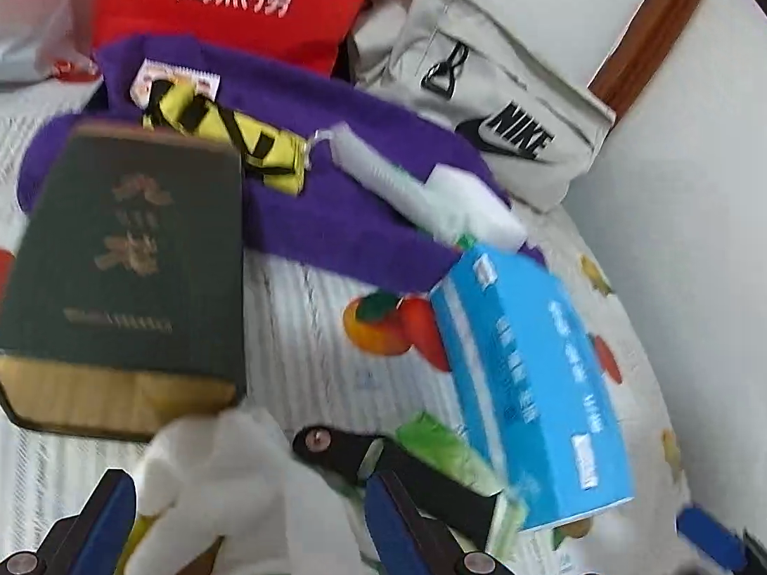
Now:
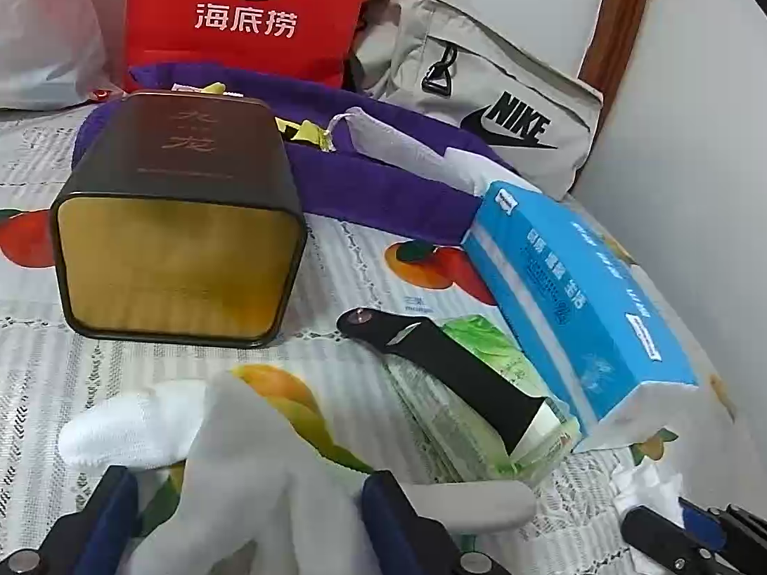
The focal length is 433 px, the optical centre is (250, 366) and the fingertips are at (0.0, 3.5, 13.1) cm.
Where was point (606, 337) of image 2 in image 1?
[545, 462]
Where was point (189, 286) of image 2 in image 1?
[129, 382]
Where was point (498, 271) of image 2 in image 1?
[459, 340]
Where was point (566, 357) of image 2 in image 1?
[503, 459]
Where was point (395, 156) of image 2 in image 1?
[375, 184]
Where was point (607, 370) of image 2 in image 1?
[537, 493]
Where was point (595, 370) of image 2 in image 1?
[526, 487]
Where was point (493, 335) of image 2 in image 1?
[444, 433]
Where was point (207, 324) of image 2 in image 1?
[147, 419]
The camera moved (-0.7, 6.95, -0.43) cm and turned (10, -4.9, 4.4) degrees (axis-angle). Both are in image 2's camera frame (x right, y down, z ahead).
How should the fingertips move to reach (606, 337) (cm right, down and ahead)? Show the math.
Match in image 1: (545, 462)
Lens distortion: too large to triangulate
Depth ≈ 13.9 cm
Right of the camera ≈ 15.3 cm
Down from the camera ≈ -1.3 cm
From the fingertips = (right, down, depth) - fingertips = (15.3, -1.3, 13.9) - (0.0, 3.5, 13.1) = (15.3, -4.8, 0.8) cm
Would the fingertips close on that exact spot? no
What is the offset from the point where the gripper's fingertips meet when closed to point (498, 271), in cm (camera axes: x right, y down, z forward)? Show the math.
Match in image 1: (459, 340)
Lens distortion: too large to triangulate
Depth ≈ 21.9 cm
Right of the camera ≈ 14.5 cm
Down from the camera ≈ -5.6 cm
From the fingertips = (right, down, depth) - fingertips = (14.5, -5.6, 21.9) - (0.0, 3.5, 13.1) = (14.5, -9.1, 8.8) cm
Would the fingertips close on that exact spot? no
